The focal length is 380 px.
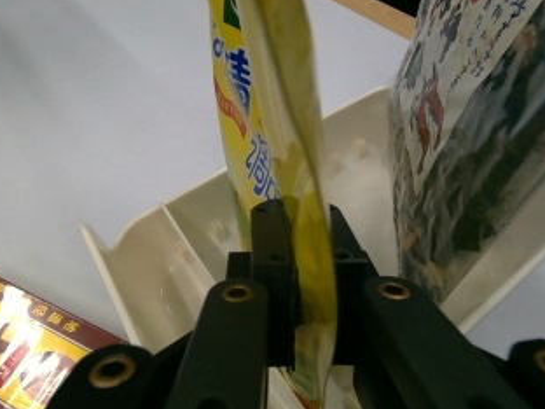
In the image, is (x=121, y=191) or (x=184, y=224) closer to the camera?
(x=184, y=224)

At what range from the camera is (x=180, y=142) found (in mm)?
314

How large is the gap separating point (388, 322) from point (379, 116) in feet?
0.795

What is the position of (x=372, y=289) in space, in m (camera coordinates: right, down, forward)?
(0.019, 0.016, 0.072)

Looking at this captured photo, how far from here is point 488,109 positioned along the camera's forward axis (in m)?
0.119

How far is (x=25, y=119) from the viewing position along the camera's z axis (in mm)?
335

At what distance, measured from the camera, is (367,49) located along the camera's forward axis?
1.288 feet

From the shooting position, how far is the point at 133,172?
11.60 inches

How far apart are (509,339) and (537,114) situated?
6.41 inches

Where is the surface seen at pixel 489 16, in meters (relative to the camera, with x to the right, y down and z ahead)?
(0.069, -0.060, 0.122)

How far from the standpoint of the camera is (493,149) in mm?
116

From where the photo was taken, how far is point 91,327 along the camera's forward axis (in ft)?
0.641

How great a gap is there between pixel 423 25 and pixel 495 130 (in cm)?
9.1

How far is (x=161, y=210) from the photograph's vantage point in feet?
0.682

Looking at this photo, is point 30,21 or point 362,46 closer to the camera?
point 362,46

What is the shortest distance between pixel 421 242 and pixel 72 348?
0.176 m

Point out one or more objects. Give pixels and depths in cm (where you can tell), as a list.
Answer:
- basket [172,249]: 22.7 cm
- thin pouch [266,109]

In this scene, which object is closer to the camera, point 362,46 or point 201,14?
point 362,46
